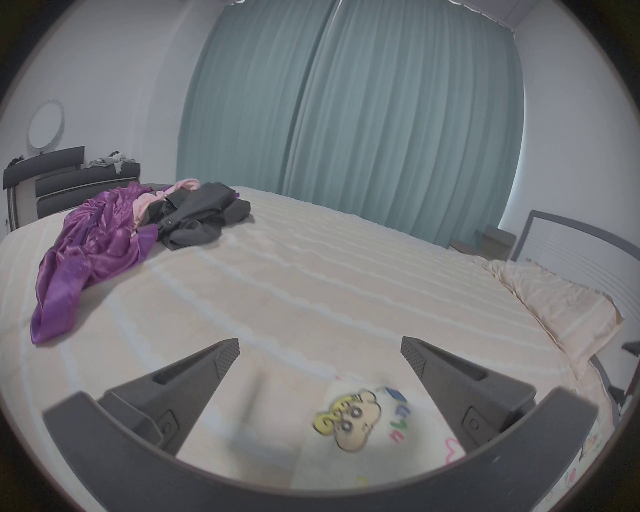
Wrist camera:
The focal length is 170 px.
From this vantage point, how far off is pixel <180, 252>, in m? 0.236 meters
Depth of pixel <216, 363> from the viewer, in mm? 68 millimeters
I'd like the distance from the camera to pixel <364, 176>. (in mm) 1153 millimeters
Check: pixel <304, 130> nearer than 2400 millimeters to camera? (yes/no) yes
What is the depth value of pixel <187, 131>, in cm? 138.5 centimeters
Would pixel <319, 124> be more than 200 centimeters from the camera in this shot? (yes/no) no
